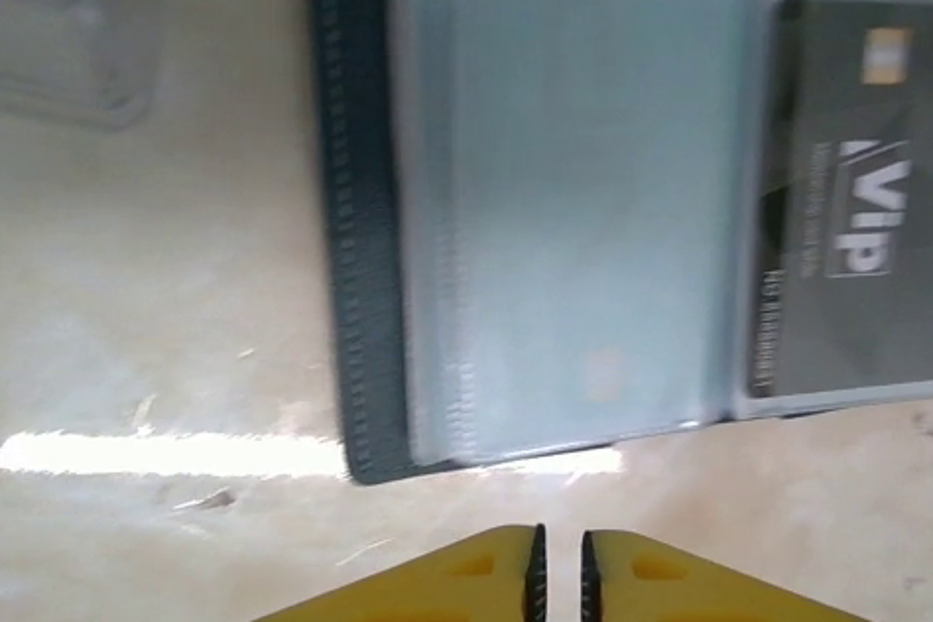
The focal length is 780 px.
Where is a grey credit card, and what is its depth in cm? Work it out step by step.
Position in the image: (876, 97)
Opposite edges: (853, 386), (886, 2)
Span in the image = sqrt((886 - 853)^2 + (386 - 2)^2) = 385 px
Physical span: about 8.6 cm
Distance = focal length * physical span / span in the image = 780 * 8.6 / 385 = 17.4 cm
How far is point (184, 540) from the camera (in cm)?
15.0
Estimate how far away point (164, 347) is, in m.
0.14
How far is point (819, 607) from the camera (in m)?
0.07
